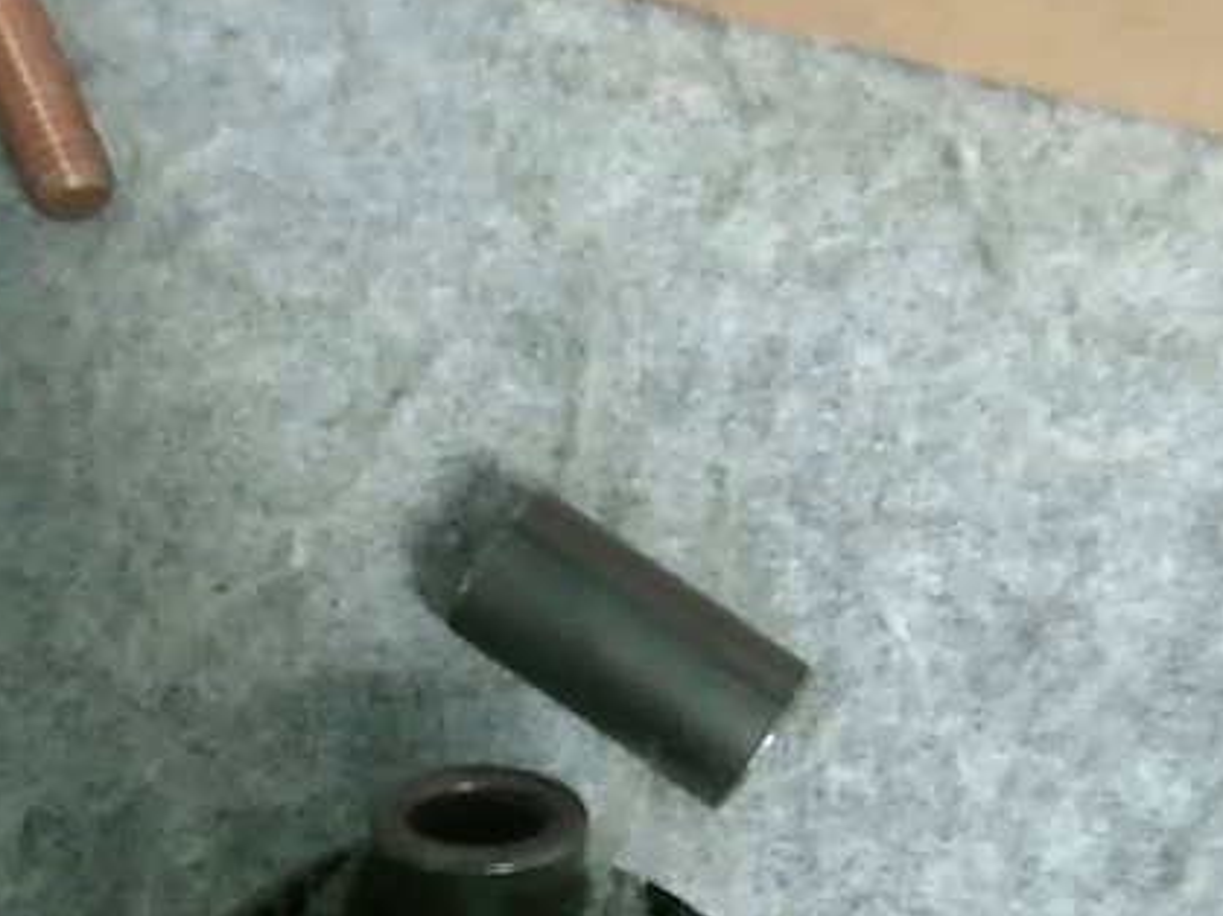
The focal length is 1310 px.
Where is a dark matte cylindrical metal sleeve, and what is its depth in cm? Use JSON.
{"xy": [588, 619], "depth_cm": 12.6}
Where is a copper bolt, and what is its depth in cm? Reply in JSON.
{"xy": [4, 36], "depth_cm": 14.7}
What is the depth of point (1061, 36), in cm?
15.1
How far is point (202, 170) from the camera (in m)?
0.149
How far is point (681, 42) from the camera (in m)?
0.158
